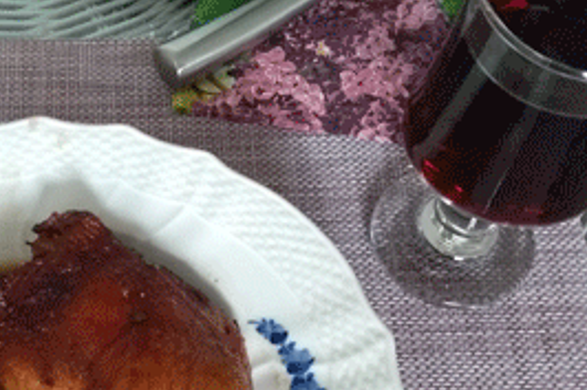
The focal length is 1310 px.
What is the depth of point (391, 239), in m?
0.438
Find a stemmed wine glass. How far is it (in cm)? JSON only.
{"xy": [535, 91], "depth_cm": 35.9}
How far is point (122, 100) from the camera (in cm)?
45.8
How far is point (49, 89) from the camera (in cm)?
46.0
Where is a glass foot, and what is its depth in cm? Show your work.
Pixel: (446, 247)
Opposite edges: (371, 217), (519, 280)
Size in the image = √((519 − 371)² + (280 − 217)²) = 161 px
True size ≈ 5.4 cm
Distance from the camera = focal length × true size ÷ size in the image = 1310 × 5.4 ÷ 161 = 43.9 cm
